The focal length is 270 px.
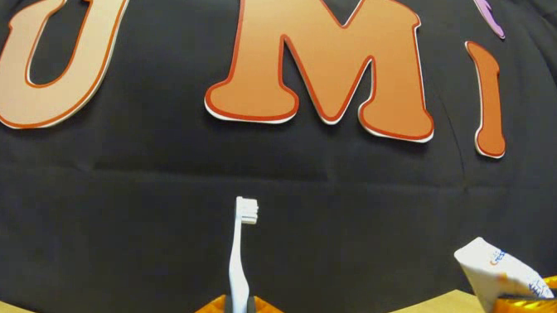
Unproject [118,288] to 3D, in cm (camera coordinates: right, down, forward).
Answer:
(-23.8, 22.9, 30.4)

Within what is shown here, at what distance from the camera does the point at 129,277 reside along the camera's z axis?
0.31m

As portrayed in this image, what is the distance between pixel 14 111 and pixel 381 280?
726 mm

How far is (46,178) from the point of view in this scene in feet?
0.92

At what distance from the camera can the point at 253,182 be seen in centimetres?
35.1

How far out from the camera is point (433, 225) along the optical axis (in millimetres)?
438

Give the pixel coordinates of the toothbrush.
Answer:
(239, 285)

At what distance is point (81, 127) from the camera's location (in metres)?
0.29

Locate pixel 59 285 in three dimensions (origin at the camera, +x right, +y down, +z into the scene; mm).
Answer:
(-356, 240, 275)

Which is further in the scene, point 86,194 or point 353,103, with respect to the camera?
point 353,103

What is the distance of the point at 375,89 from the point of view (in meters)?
0.38

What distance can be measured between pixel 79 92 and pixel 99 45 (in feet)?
0.29

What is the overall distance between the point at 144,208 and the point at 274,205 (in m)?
0.18

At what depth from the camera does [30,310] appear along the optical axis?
0.25 meters

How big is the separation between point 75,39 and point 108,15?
69 mm

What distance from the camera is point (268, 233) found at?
0.36 meters
